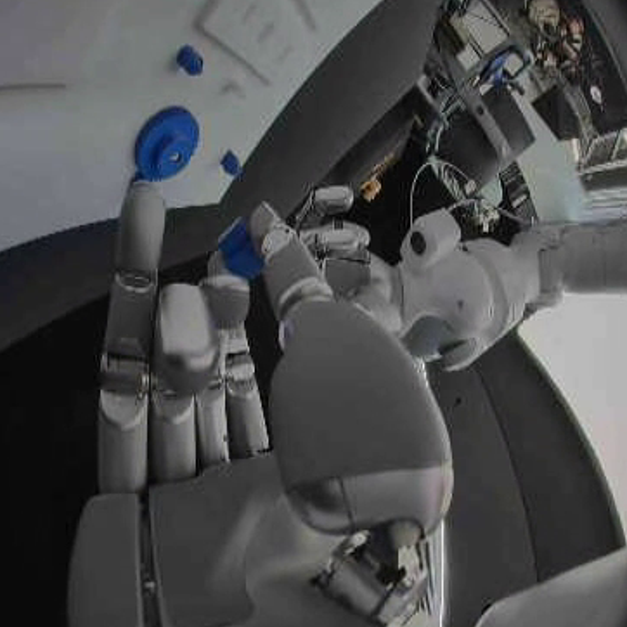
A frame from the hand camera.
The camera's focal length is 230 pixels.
the point at <97, 163> camera depth	11.2 cm
the point at <328, 101> distance from the point at <232, 177>	18.2 cm
more distant of the point at <387, 238> / the point at <232, 177>	The point at <387, 238>
the point at <328, 101> distance from viewpoint	31.8 cm
closer: the point at <307, 153> or the point at <66, 260>	The point at <66, 260>
